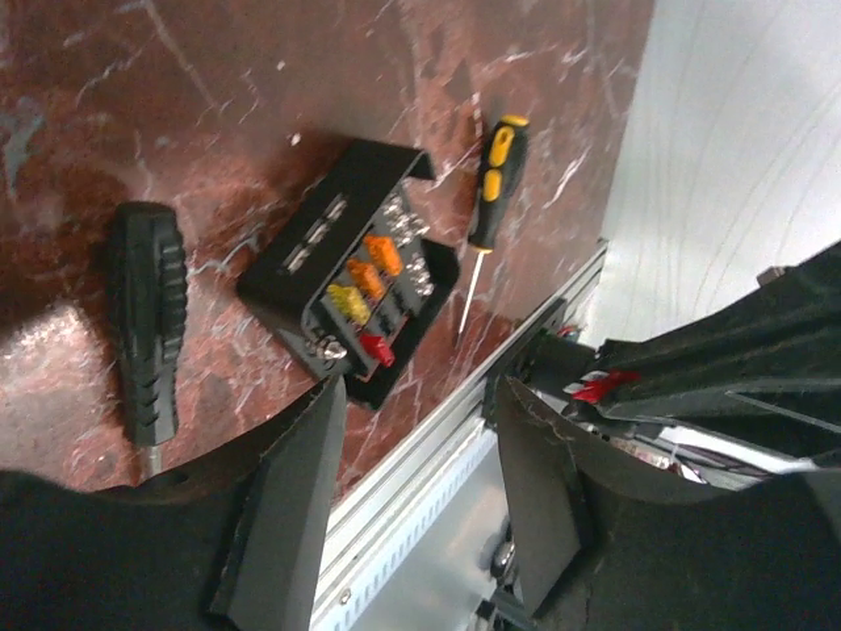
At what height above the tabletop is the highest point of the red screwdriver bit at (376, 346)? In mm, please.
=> approximately 32 millimetres
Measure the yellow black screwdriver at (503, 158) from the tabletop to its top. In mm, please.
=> approximately 23 millimetres
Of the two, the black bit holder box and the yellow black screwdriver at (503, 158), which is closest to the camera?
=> the black bit holder box
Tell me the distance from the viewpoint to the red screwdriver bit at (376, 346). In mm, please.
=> approximately 217 millimetres
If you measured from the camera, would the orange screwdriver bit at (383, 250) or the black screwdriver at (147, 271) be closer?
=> the black screwdriver
